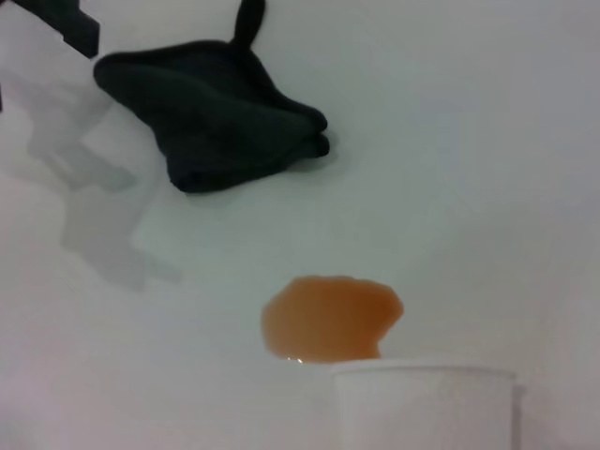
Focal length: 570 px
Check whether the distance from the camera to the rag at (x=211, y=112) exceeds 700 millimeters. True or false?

False.

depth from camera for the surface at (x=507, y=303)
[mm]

271

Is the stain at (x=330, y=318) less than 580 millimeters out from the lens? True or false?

True.

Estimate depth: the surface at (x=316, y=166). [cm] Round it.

32

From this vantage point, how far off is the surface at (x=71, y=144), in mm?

347

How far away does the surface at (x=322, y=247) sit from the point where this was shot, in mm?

295

